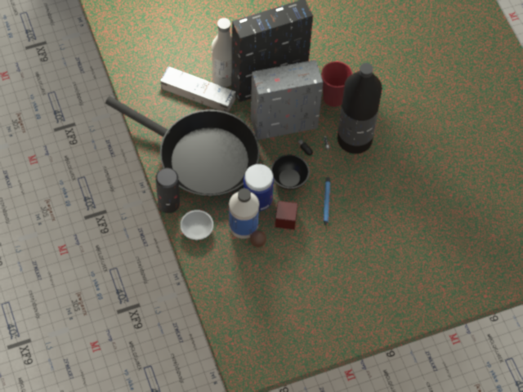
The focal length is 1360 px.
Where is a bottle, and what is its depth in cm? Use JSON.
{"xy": [243, 214], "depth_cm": 312.9}
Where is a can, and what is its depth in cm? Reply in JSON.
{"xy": [167, 190], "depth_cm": 315.2}
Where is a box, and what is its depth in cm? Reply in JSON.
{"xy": [286, 100], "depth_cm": 322.7}
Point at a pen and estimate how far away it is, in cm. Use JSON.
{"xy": [326, 201], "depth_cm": 326.9}
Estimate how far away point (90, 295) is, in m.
4.172
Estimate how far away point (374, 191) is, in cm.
329.8
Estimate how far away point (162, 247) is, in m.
4.255
